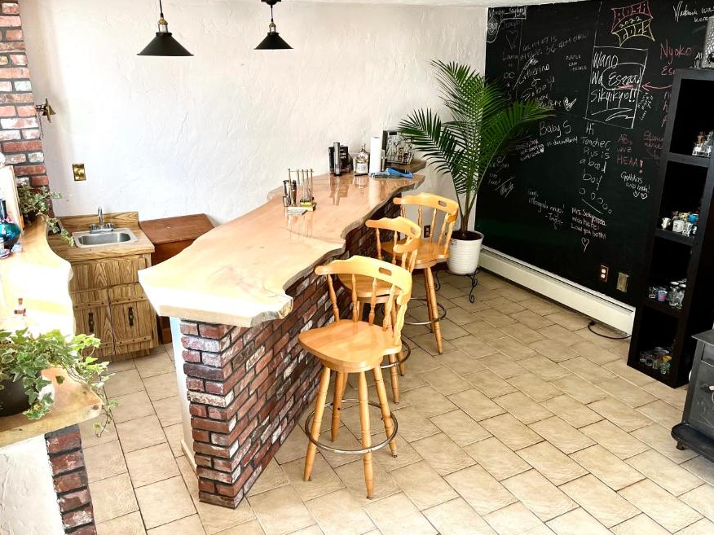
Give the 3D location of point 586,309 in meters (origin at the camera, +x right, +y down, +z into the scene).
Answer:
(1.80, 0.33, 5.04)

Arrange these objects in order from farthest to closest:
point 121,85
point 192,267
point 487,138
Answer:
1. point 487,138
2. point 121,85
3. point 192,267

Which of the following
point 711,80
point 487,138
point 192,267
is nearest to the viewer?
point 192,267

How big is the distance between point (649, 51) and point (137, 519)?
416 cm

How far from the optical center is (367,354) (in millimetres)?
2910

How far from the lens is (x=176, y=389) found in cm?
415

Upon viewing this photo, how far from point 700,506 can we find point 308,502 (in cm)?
187

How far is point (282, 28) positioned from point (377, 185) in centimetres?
142

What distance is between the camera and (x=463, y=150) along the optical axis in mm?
5708

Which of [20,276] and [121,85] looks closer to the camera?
[20,276]

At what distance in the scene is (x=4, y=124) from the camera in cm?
389

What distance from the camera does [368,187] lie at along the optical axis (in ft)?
15.4

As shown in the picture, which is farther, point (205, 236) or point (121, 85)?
point (121, 85)

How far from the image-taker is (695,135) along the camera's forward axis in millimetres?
3926

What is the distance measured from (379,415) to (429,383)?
1.67 ft

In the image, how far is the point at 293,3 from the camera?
486 cm

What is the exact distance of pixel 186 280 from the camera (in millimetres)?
2814

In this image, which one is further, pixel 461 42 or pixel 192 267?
pixel 461 42

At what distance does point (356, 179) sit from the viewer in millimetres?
4969

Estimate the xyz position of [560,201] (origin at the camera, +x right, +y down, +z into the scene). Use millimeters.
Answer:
(1643, -534, 5197)

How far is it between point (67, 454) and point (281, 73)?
11.8ft

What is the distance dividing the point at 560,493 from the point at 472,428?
642 mm

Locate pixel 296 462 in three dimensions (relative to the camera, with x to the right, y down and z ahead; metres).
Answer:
(-0.32, 1.02, 3.38)
